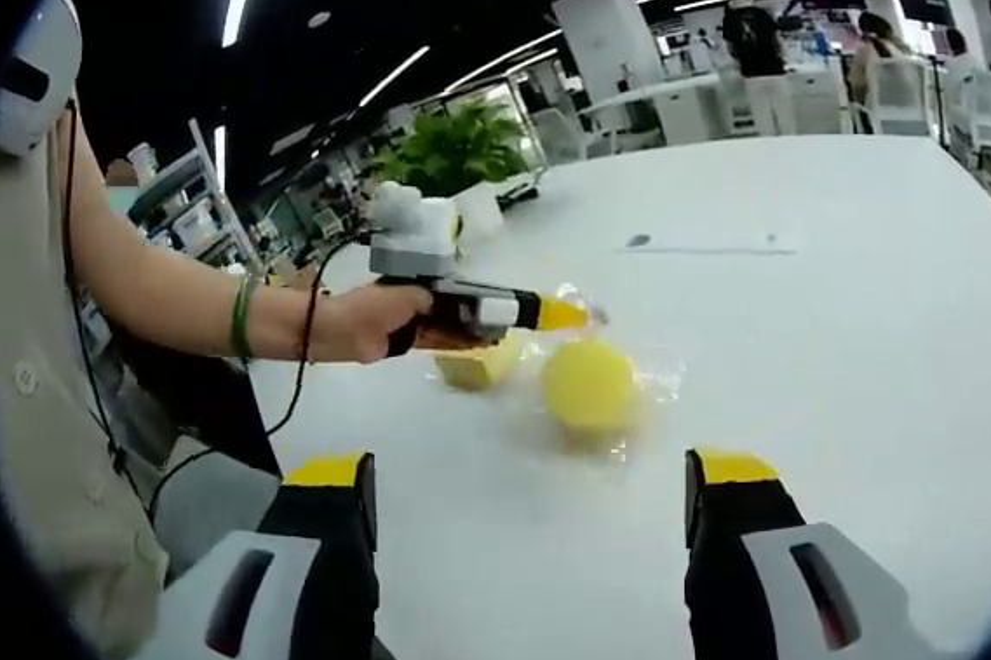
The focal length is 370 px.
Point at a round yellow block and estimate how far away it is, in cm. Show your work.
Location: (587, 375)
Opposite edges: (544, 387), (636, 387)
Size in the image = 636 - 544 = 92 px
Physical size ~ 8.1 cm
Depth = focal length * physical size / size in the image = 370 * 8.1 / 92 = 32.6 cm
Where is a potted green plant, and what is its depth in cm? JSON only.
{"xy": [464, 148], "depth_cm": 76.5}
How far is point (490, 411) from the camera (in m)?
0.374
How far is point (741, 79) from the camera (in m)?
2.094
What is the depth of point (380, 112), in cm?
527.7
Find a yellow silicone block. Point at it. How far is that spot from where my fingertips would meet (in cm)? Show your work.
Where the fingertips would meet: at (560, 444), depth ~ 12.8 cm
Yellow silicone block: at (476, 370), depth ~ 40.6 cm
Forward = object depth - fingertip depth = 40.6 - 12.8 = 27.8 cm
Right of the fingertips ~ -7.2 cm
Down from the fingertips ~ 3.0 cm
Straight-line distance = sqrt(forward**2 + right**2 + down**2) = sqrt(27.8**2 + (-7.2)**2 + 3.0**2) = 28.9 cm
